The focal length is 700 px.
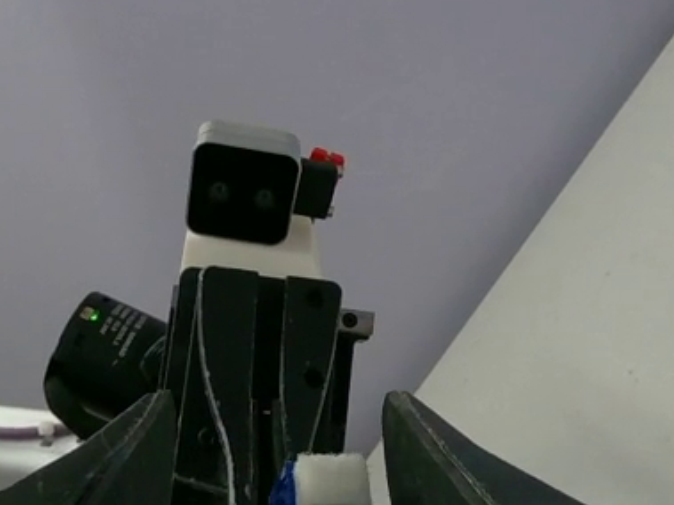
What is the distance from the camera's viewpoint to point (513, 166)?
82.1 centimetres

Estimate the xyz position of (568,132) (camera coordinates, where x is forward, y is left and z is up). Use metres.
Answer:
(0.826, -0.262, 0.136)

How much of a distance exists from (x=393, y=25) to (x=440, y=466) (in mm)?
734

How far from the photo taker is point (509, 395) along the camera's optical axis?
0.646 m

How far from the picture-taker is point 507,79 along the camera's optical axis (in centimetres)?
80.5

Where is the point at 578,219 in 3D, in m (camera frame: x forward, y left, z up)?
(0.725, -0.242, 0.032)

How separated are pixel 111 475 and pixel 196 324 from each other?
15.5cm

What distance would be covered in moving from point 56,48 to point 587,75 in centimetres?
58.5

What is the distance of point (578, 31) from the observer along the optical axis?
31.89 inches

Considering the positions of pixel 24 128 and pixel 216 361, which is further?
pixel 24 128

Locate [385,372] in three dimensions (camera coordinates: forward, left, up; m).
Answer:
(0.835, -0.056, -0.143)

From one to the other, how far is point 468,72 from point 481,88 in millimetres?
23

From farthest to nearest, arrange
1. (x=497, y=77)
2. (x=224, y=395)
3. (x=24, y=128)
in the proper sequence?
1. (x=497, y=77)
2. (x=24, y=128)
3. (x=224, y=395)

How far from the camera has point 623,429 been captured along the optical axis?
500 millimetres

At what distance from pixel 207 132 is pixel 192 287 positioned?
0.193 ft

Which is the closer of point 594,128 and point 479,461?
point 479,461

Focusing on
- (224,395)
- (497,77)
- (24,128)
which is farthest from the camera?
(497,77)

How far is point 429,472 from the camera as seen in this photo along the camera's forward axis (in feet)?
0.331

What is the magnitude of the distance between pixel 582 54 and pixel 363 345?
1.351ft

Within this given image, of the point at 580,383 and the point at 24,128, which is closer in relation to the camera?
the point at 580,383

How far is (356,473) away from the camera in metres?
0.109

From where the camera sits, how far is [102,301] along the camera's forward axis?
0.330 meters

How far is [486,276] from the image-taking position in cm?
83.6
